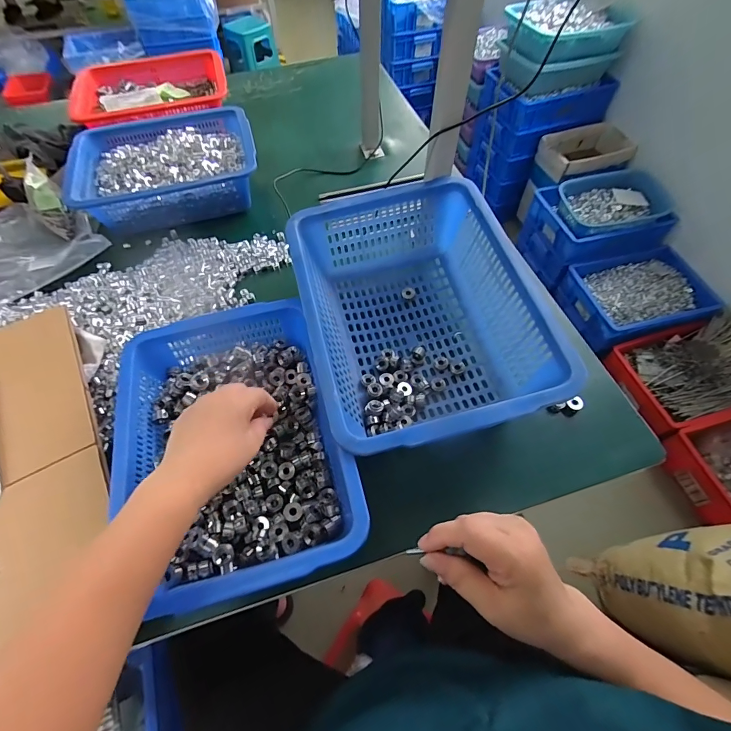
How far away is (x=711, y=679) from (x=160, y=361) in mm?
1128

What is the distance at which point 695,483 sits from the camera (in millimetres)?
1060

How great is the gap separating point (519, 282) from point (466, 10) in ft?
0.945

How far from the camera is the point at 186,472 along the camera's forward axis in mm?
315

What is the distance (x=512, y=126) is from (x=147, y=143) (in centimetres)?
146.1

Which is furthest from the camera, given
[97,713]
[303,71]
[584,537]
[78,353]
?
[584,537]

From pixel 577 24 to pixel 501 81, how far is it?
11.71 inches

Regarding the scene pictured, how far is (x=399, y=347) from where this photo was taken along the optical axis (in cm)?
55.3

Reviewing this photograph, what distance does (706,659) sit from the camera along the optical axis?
74.7 cm

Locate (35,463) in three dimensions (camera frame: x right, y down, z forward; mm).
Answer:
(-362, 108, 418)

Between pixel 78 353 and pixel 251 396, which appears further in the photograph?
pixel 78 353

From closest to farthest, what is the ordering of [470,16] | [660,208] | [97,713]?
[97,713] → [470,16] → [660,208]

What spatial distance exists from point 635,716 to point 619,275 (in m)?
1.574

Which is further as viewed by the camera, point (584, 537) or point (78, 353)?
point (584, 537)

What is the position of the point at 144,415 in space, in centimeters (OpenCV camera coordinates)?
(-25.1, 5.7, 43.2)

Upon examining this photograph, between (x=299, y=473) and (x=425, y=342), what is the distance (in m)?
0.256

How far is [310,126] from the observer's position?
3.133 feet

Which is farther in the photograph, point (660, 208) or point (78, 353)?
point (660, 208)

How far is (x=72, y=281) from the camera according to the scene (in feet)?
2.062

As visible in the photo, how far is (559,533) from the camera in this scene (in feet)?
4.282

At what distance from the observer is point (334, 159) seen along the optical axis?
0.820m

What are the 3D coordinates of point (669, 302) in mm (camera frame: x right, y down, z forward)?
(1102, -229, 1380)

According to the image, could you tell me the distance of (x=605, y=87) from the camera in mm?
1639
